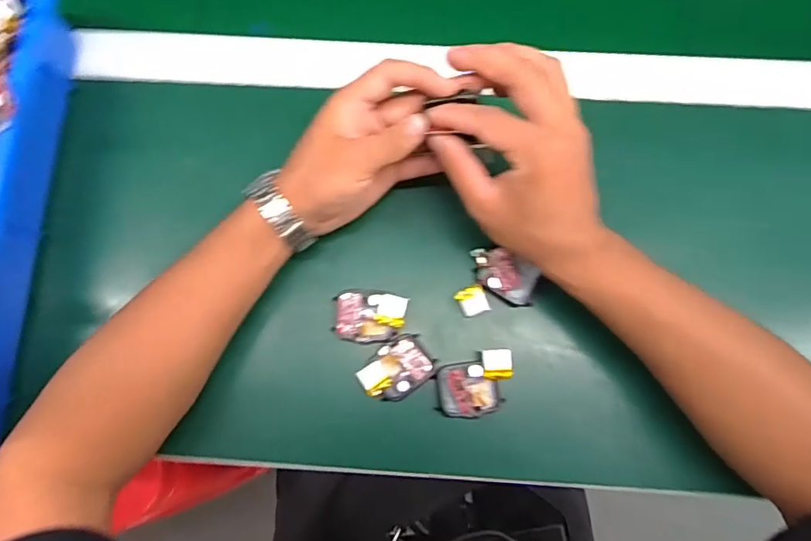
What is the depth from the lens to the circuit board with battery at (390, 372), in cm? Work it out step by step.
Edges: (364, 391), (425, 350)
Real size across the view ≈ 5.3 cm
Size in the image = √((425 - 364)² + (391 - 350)²) = 73 px
Focal length ≈ 490 px
Depth = focal length × real size / size in the image = 490 × 5.3 / 73 = 35.6 cm
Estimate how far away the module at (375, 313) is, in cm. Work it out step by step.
Edges: (335, 313), (406, 313)
Real size across the view ≈ 5.3 cm
Size in the image = 406 - 335 = 71 px
Depth = focal length × real size / size in the image = 490 × 5.3 / 71 = 36.6 cm
